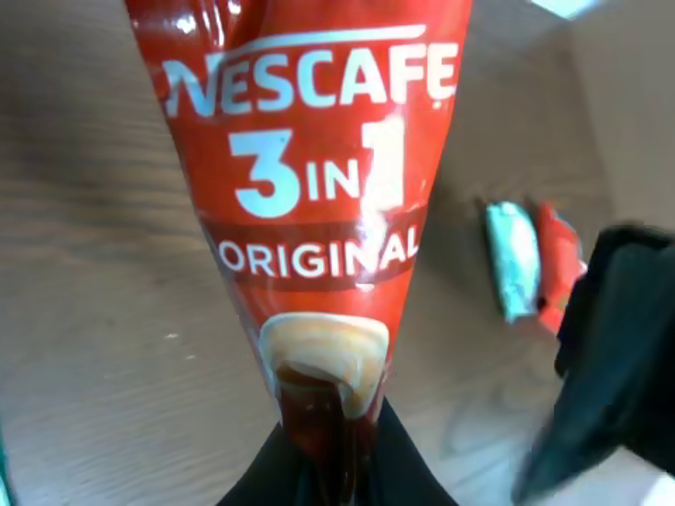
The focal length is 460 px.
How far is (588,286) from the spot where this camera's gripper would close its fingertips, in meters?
0.117

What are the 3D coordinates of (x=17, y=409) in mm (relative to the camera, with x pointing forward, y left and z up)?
(233, 166, -81)

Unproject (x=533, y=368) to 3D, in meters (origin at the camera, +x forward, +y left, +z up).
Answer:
(0.551, -0.237, -0.140)

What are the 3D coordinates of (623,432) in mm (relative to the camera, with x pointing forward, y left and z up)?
(141, -88, -55)

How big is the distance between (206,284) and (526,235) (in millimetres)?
402

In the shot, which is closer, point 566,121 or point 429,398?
point 429,398

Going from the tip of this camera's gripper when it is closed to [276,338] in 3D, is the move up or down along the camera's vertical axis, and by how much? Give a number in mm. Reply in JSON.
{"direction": "up", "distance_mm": 23}

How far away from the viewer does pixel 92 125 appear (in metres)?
0.284

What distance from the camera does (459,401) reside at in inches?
17.87

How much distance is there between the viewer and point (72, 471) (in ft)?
0.796

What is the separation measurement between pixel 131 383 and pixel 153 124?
17.0cm

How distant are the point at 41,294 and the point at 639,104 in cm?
88.9

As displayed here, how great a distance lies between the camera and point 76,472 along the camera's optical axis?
9.60 inches

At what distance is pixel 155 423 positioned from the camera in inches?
10.77

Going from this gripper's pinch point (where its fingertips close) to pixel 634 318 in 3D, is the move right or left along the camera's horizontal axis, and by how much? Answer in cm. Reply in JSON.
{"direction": "right", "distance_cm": 8.9}

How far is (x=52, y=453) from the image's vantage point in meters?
0.239

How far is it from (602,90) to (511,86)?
260 mm

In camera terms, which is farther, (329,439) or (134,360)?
(134,360)

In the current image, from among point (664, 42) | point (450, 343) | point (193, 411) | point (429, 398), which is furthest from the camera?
point (664, 42)

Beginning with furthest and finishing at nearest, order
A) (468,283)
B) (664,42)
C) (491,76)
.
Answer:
1. (664,42)
2. (491,76)
3. (468,283)

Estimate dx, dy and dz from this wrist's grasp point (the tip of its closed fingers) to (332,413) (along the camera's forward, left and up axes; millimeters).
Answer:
(-32, -1, 12)

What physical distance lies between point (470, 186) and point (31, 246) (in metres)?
0.444

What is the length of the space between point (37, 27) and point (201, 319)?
20.7 centimetres

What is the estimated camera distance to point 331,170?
0.176ft

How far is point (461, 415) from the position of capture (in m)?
0.453

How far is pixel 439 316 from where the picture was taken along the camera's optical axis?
0.460 metres

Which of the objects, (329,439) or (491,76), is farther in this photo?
(491,76)
